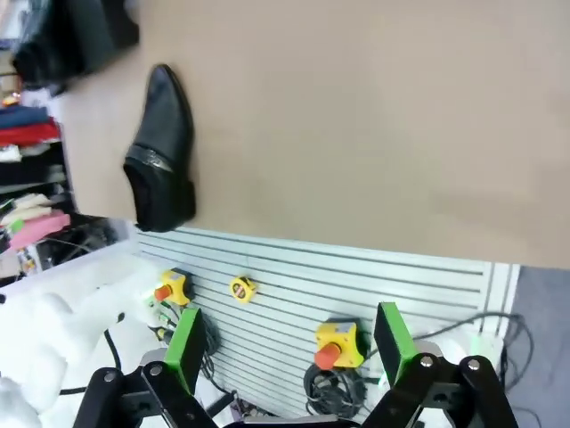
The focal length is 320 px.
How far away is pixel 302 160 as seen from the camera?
40.3cm

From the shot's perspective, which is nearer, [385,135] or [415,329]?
[385,135]

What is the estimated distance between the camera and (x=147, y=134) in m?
0.465

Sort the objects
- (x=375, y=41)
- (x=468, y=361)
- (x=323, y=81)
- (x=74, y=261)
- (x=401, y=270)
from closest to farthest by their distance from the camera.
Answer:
(x=468, y=361)
(x=375, y=41)
(x=323, y=81)
(x=401, y=270)
(x=74, y=261)

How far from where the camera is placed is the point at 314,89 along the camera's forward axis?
36.4 centimetres

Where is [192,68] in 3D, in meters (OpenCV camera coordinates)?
(-0.145, -0.237, 0.459)

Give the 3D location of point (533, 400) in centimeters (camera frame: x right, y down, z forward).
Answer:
(118.4, 86.8, 102.5)

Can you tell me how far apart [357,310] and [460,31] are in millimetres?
487

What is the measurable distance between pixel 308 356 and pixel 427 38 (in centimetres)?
65.0

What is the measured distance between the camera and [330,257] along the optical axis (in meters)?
0.584

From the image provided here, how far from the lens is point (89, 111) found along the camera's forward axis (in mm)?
690

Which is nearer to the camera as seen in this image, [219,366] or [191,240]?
[191,240]

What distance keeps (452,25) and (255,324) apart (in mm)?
719

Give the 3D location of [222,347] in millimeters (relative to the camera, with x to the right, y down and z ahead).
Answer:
(-180, 369, 868)

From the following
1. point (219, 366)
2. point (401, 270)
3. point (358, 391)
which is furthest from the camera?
point (219, 366)

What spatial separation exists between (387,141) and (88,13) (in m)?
0.599

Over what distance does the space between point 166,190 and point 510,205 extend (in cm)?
46.1

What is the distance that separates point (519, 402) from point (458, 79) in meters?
1.641

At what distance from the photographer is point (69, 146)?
0.821m

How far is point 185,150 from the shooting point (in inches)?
19.25

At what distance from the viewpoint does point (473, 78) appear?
26.4 cm

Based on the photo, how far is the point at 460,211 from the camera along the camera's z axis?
0.312m

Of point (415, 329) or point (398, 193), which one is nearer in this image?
point (398, 193)
